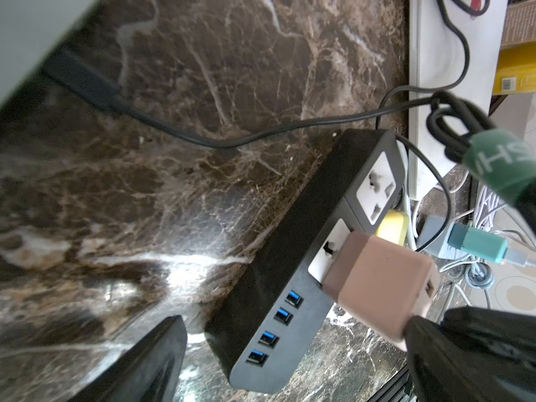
Question: What left/right and up/down correction puts the charger plug at <381, 279> dead ahead of the jaws? No need to be exact.
Answer: Right by 0.04 m / up by 0.01 m

Question: Please estimate the fingertips' distance from the black power strip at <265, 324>. No need to be exact.
Answer: 0.02 m

Question: How far ahead of your fingertips is the charger plug at <381, 279>, counting only the way the gripper faces? No need to be exact.
Answer: 0.02 m

